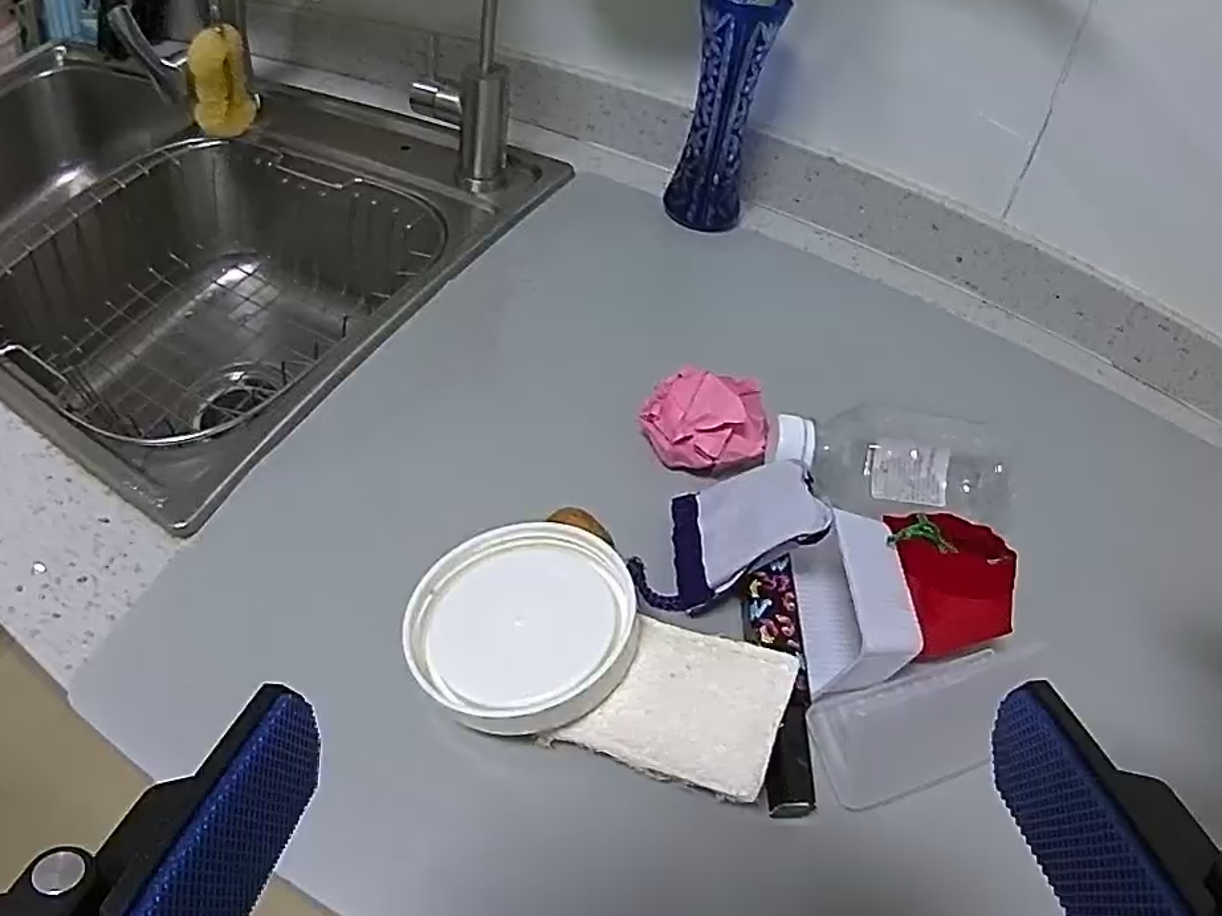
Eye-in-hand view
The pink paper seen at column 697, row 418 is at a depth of 16 inches.
